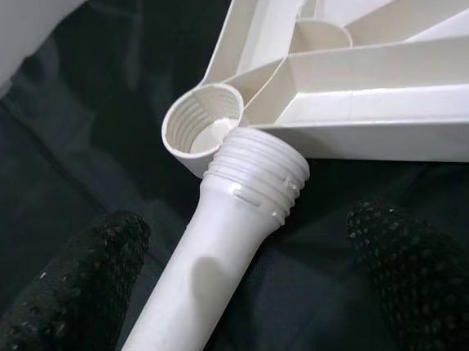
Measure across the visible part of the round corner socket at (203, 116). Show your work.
Actual span ≈ 6.5 cm
Opposite edges: (175, 157), (226, 84)
Apparent span = √((226 − 175)² + (157 − 84)²) = 89 px
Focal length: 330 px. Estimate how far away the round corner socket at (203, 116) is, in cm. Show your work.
Depth = focal length × actual span ÷ apparent span = 330 × 6.5 ÷ 89 = 24.1 cm
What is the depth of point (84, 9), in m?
0.469
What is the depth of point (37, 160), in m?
0.347
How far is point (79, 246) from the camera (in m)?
0.072
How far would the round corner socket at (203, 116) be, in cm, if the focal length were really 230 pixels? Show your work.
Depth = focal length × actual span ÷ apparent span = 230 × 6.5 ÷ 89 = 16.8 cm
